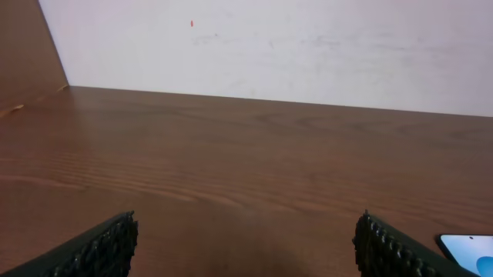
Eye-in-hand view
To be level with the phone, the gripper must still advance 5 inches.
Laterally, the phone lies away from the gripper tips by 9 inches right.
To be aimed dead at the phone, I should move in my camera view down.
